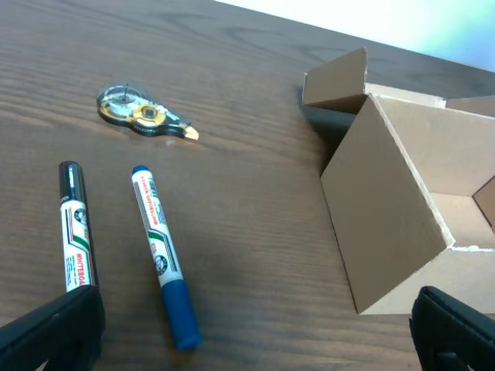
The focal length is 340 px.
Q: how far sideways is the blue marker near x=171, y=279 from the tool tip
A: 0.051m left
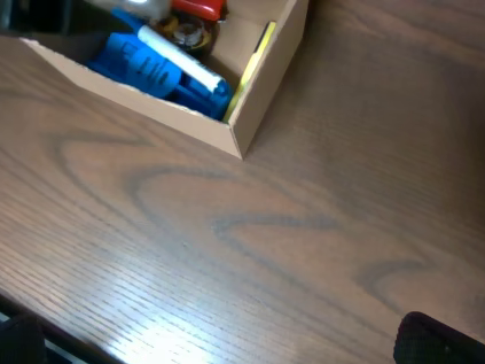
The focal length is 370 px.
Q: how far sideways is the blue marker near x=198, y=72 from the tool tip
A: 0.017m left
